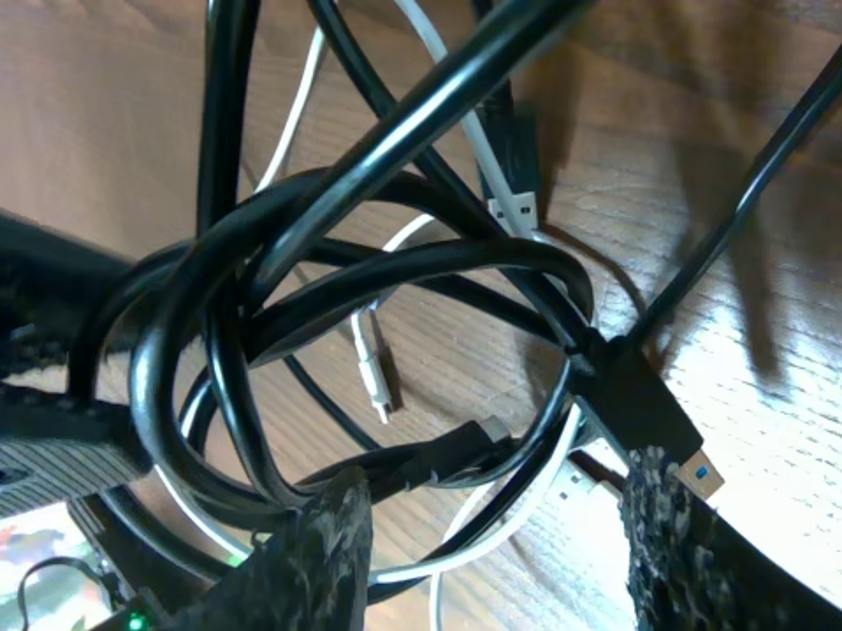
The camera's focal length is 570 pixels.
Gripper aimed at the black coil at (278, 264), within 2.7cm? no
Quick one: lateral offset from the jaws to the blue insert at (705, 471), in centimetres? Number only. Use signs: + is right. +5.2
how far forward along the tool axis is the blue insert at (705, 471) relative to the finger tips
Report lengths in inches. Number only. 1.4
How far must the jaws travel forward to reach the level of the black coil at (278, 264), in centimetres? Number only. 0.6
